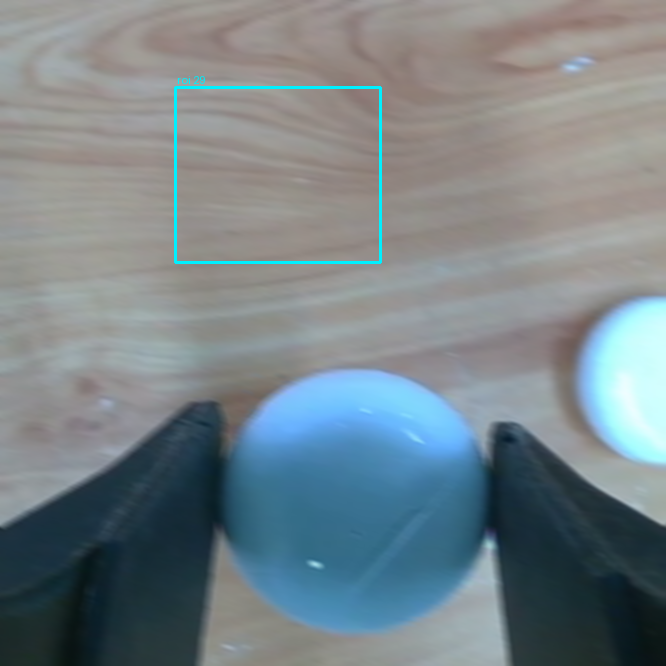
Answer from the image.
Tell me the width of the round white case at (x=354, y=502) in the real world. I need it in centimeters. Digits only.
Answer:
4.7
